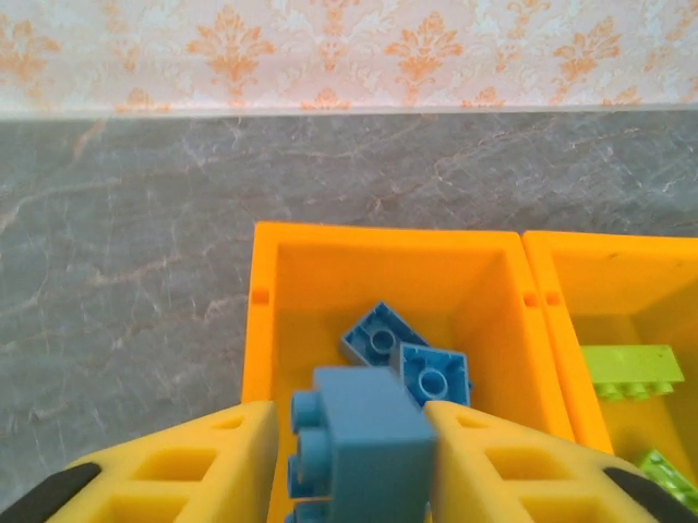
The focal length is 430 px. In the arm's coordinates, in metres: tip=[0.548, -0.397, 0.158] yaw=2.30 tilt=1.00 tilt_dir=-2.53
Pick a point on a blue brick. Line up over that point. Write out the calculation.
Blue brick: pixel (365, 441)
Going straight down, the gripper lands at: (349, 421)
Offset right in the image ~ 0.000 m
Offset up in the image ~ -0.006 m
Image right, in the arm's axes = (cos(yaw), sin(yaw)) = (cos(2.30), sin(2.30)) = (-0.666, 0.746)
Image up, in the arm's axes = (-sin(yaw), cos(yaw)) = (-0.746, -0.666)
Move = offset right * image right + offset up * image up = 0.000 * (-0.666, 0.746) + (-0.006) * (-0.746, -0.666) = (0.004, 0.004) m
New position = tip + move = (0.548, -0.397) + (0.004, 0.004) = (0.552, -0.393) m
Length of the move = sqrt(0.004**2 + 0.004**2) = 0.006 m
Lined up before moving (within 0.02 m)? 0.006 < 0.02, so yes
